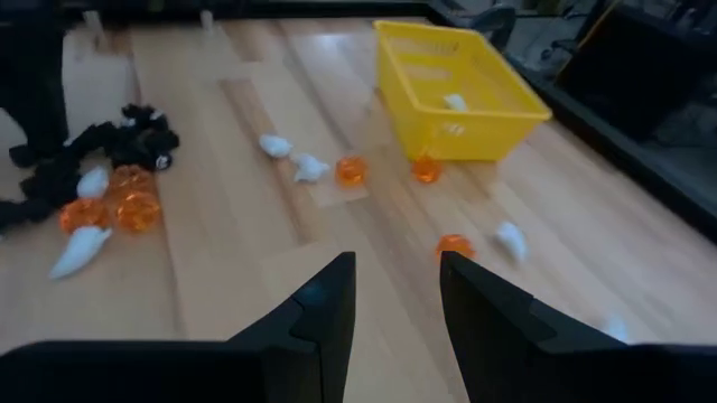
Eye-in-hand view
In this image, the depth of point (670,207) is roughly 32cm.
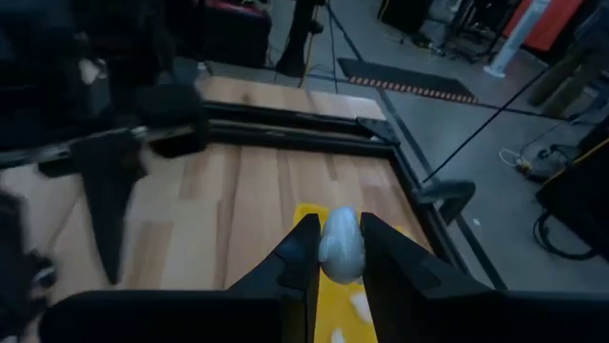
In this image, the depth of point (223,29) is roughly 210cm.
